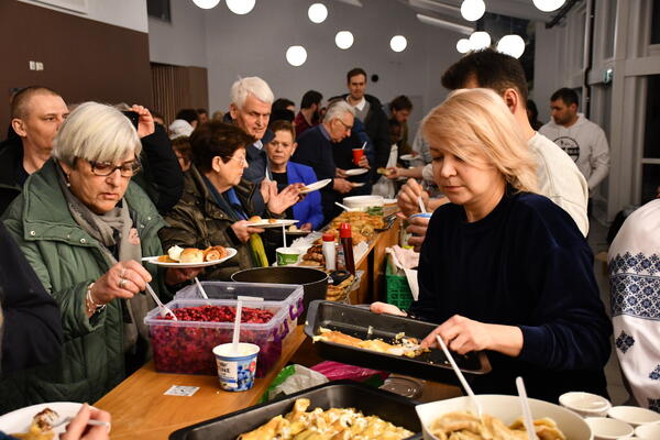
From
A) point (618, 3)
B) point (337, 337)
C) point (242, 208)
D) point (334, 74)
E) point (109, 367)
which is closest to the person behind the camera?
point (337, 337)

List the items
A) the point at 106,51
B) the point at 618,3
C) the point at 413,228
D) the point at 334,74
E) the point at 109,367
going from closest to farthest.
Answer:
the point at 109,367
the point at 413,228
the point at 106,51
the point at 618,3
the point at 334,74

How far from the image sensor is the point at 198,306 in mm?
2156

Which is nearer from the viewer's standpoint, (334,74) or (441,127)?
(441,127)

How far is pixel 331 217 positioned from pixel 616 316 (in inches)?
173

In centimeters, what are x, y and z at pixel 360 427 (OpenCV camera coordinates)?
(8, 52, 157)

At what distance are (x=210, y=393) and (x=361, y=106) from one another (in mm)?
6587

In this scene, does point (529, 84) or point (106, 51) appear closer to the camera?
point (106, 51)

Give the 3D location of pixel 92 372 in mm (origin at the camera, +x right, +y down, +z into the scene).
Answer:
(-850, 546, 2248)

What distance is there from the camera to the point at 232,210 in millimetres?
3326

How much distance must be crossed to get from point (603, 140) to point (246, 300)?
21.7 feet

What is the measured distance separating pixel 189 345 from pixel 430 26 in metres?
15.7

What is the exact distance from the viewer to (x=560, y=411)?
3.99ft

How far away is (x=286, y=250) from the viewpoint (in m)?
3.24

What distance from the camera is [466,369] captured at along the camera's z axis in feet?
5.79

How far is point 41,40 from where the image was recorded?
559 cm

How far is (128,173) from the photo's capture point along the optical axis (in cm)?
240

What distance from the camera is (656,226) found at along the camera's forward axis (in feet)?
6.21

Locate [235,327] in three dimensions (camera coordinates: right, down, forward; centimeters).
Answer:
(-28, 31, 183)

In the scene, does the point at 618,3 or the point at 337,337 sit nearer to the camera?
the point at 337,337

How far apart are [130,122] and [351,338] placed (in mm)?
1231

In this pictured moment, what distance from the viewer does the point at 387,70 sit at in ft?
53.4

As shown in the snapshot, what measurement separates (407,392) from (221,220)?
1.46m
